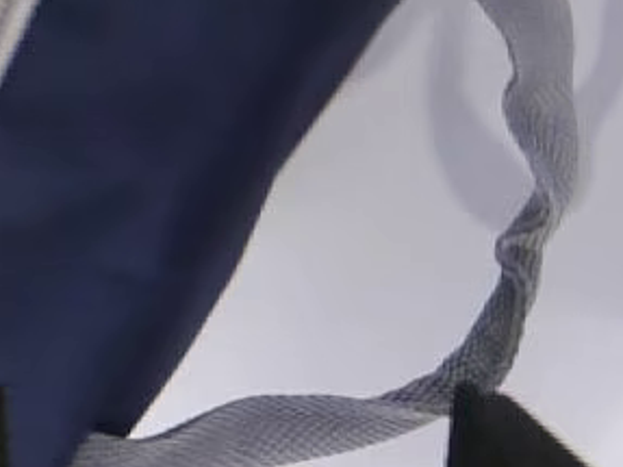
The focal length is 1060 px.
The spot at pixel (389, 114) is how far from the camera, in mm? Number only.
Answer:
322
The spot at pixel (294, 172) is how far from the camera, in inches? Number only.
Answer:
12.9
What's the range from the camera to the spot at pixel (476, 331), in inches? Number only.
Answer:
12.0
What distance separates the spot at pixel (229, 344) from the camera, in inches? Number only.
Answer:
12.9
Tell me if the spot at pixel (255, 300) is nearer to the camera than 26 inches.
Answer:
yep
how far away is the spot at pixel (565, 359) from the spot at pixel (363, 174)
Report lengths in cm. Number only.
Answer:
7.8
